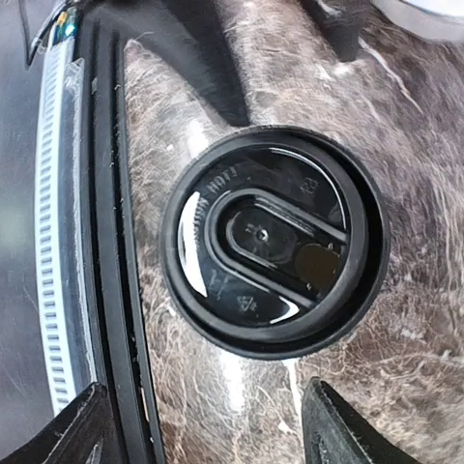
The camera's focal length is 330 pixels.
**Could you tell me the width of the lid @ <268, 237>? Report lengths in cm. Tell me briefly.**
The breadth of the lid @ <268, 237> is about 7.7 cm.

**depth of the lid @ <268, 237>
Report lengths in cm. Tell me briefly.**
The depth of the lid @ <268, 237> is 10.6 cm.

